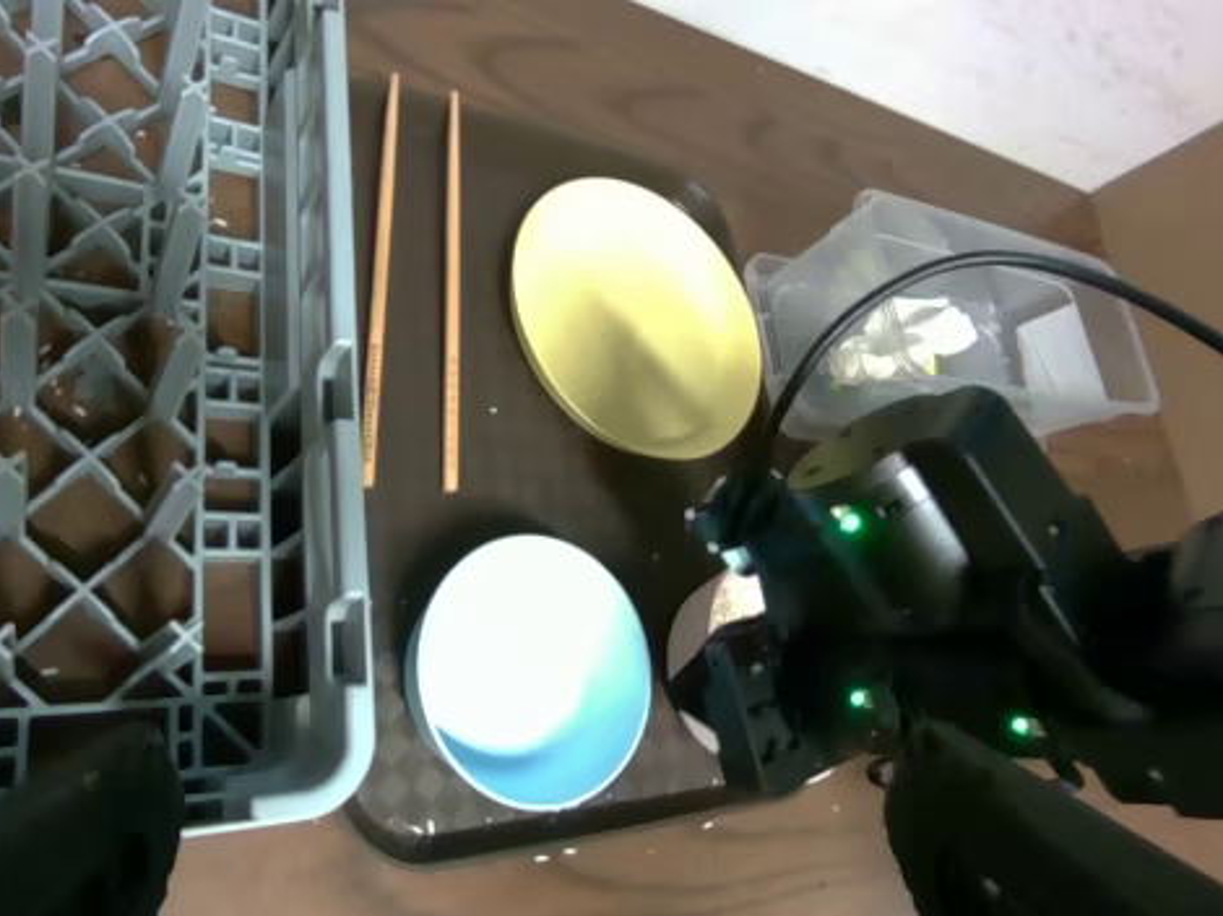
For the light blue bowl at (526, 688) versus the grey dish rack at (24, 264) in the camera frame, the vertical direction is down.
Horizontal move in the image needed to bring the yellow plate at (631, 303) to the grey dish rack at (24, 264): left.
For the grey dish rack at (24, 264) to get to the light blue bowl at (526, 688), it must be dragged across the image to the right.
the grey dish rack at (24, 264) is the destination; in depth from the camera, the yellow plate at (631, 303) goes closer
Along the image's vertical axis, the light blue bowl at (526, 688) is displaced from the yellow plate at (631, 303) in this direction: down.
